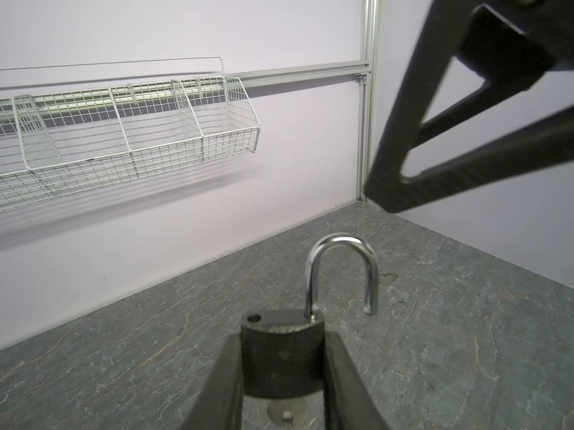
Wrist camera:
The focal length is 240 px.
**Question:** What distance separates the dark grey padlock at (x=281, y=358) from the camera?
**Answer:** Around 8.7 cm.

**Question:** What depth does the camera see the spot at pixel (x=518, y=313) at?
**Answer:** Around 41.8 cm.

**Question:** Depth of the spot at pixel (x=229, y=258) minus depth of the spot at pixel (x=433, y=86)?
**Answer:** Around 55.5 cm.

